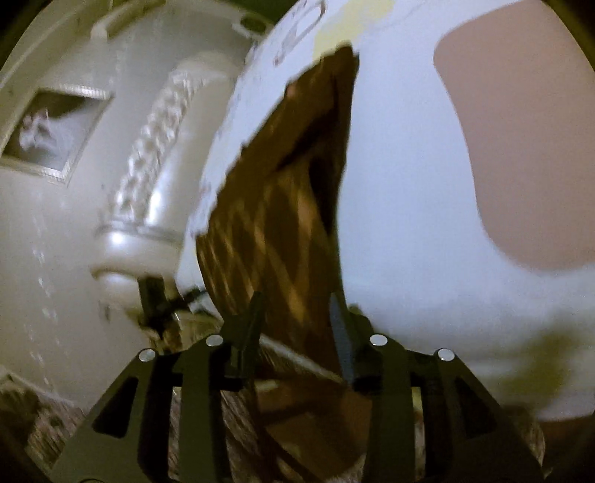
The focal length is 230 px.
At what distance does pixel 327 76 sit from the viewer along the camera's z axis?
6.01 inches

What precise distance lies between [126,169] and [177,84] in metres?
0.741

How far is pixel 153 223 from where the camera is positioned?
991mm

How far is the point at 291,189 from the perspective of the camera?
0.525 ft

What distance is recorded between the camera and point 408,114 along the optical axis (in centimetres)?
9.0

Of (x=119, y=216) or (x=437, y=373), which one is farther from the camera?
(x=119, y=216)

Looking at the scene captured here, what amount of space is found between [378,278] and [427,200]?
38mm

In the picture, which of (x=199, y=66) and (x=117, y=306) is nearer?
(x=117, y=306)

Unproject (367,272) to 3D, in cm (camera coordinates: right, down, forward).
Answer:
(3.1, 1.4, 9.8)

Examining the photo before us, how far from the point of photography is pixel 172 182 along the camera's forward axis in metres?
1.067

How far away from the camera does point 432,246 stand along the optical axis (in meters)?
0.074

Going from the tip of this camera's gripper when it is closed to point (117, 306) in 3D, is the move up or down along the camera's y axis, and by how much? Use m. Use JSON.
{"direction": "down", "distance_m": 0.295}

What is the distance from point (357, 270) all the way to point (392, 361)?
5.0 centimetres

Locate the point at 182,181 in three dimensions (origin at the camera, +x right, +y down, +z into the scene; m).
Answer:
(-0.612, -0.317, 1.085)

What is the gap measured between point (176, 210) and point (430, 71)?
118.8cm

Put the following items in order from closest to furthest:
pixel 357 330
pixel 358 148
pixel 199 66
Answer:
1. pixel 357 330
2. pixel 358 148
3. pixel 199 66

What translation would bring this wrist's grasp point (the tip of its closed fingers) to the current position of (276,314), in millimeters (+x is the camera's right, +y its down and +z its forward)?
(-17, 17, 32)

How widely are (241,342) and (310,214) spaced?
0.284 ft

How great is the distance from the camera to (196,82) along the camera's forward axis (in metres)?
1.220

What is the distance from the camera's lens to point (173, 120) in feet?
3.750

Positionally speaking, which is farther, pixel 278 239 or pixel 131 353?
pixel 131 353

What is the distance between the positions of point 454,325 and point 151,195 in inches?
51.01

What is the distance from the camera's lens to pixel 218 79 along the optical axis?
1.261m

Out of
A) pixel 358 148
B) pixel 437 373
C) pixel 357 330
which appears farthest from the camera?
pixel 358 148

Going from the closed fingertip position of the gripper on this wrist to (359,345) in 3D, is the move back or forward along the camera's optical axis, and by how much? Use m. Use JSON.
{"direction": "back", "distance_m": 0.057}

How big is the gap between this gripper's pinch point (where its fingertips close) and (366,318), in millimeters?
50

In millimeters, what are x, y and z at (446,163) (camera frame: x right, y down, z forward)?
(58, -30, 71)
